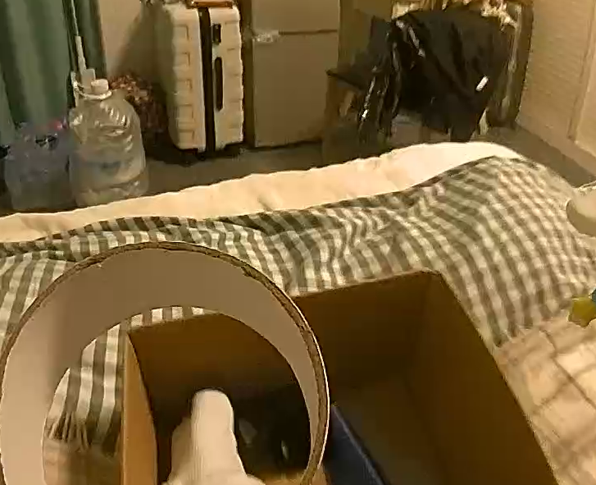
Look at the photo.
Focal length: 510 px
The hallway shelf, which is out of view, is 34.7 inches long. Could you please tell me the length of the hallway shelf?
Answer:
The hallway shelf is 34.7 inches long.
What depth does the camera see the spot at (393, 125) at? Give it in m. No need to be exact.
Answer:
Estimated at 1.47m.
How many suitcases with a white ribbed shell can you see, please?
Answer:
There is one white ribbed suitcase.
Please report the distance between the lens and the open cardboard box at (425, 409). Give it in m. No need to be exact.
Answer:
I'd estimate 0.36m.
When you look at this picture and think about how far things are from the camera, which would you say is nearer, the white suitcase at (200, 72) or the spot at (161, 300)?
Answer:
The spot at (161, 300) is in front.
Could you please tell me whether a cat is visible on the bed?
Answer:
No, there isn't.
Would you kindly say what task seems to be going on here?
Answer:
Something seems to be getting placed into or taken out of a container in front of the bed.
